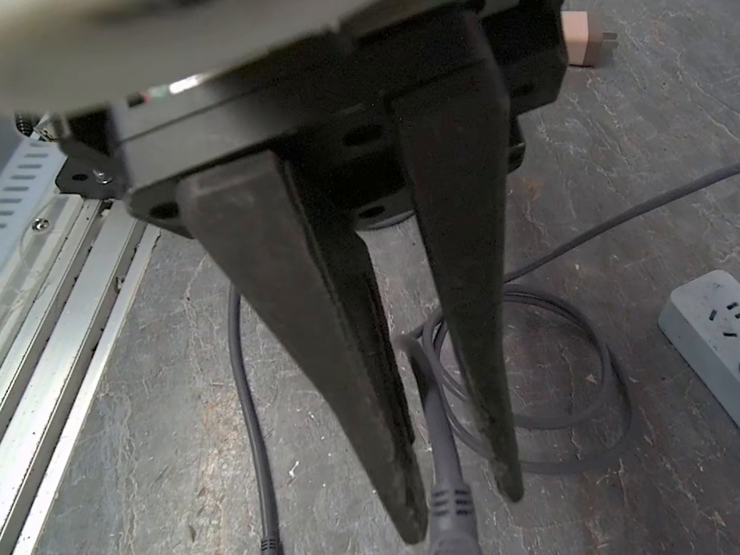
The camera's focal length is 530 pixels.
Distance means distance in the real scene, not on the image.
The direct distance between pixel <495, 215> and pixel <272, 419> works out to 22.5cm.
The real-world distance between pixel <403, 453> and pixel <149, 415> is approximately 23.4cm.
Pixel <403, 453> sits 10.6cm from the camera.
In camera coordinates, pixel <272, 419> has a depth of 29.1cm.
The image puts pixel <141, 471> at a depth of 28.2cm.
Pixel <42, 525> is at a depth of 27.3cm.
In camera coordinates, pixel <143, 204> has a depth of 10.7cm.
